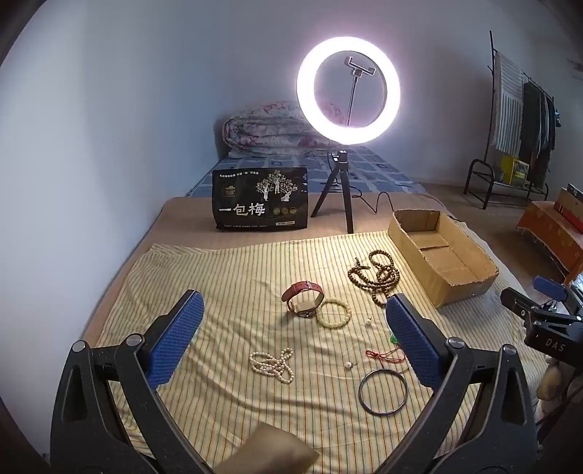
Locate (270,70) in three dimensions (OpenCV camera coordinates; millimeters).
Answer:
(-161, -1176, 1352)

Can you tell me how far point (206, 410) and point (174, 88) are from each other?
91.5 centimetres

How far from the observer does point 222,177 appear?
1.694 ft

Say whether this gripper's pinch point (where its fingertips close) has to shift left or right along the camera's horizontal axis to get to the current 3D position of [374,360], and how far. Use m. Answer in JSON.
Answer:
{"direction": "right", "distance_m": 0.115}

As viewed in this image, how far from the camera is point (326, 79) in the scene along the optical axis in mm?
1420

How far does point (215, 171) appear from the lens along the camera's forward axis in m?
0.511

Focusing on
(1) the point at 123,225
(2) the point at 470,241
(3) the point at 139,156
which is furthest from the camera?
(3) the point at 139,156

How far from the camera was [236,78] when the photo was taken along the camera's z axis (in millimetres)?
1369

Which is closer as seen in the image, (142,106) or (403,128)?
(142,106)

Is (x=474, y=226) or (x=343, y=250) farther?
(x=474, y=226)

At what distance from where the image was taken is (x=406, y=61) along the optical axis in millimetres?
1274

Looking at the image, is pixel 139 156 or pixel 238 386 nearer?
pixel 238 386

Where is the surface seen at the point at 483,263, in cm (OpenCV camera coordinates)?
(41.4, 7.2, 35.2)

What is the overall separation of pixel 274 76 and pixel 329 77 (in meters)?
0.420

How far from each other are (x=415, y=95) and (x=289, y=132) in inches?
48.75

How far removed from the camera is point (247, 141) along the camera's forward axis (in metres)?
1.185

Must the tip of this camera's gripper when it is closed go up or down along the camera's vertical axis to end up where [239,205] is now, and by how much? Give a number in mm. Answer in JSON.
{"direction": "up", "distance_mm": 95}

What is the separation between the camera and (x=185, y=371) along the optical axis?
9.64 inches

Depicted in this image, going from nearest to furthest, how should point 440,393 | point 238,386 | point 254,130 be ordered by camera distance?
point 440,393, point 238,386, point 254,130

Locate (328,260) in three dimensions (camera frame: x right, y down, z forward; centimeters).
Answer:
(7.5, 6.1, 45.4)

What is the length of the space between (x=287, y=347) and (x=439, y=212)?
0.501 m

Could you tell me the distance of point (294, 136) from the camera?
1.209 meters

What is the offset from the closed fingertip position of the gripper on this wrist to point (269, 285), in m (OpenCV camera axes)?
(-0.040, 0.064, 0.264)

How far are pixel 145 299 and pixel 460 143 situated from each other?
2515 millimetres

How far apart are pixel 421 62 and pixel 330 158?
1.330m

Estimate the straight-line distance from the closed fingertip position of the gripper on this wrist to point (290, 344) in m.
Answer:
0.209

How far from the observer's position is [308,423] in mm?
193
